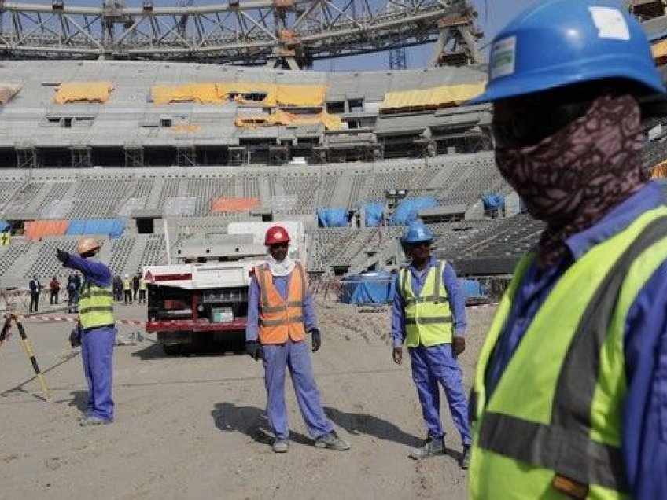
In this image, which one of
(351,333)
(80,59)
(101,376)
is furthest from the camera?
(80,59)

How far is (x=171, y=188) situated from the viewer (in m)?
44.9

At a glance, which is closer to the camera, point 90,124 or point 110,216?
point 110,216

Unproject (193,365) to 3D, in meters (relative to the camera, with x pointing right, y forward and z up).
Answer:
(-2.28, 11.12, -1.90)

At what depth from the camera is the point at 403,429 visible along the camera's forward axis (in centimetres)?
654

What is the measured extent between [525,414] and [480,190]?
3989cm

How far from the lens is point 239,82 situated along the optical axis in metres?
56.3

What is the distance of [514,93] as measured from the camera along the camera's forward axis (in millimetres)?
1344

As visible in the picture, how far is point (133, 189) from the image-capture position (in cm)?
4484

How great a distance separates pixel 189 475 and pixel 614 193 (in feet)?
15.1

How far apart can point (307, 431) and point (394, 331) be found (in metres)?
1.49

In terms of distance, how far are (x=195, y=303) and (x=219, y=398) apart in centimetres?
380

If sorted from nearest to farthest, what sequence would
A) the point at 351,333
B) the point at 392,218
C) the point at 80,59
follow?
1. the point at 351,333
2. the point at 392,218
3. the point at 80,59

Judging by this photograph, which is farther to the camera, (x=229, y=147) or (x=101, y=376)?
(x=229, y=147)

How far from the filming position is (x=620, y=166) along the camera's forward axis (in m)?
1.36

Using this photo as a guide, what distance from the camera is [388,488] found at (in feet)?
15.9

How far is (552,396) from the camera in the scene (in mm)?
1264

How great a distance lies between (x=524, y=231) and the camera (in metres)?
25.4

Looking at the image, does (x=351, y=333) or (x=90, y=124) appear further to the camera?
(x=90, y=124)

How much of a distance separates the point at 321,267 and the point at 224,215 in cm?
933

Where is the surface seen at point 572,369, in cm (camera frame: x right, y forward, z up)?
(43, 123, -22)

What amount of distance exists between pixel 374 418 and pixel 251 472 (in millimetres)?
2006

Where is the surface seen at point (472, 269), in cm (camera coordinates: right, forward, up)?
(433, 2119, -60)
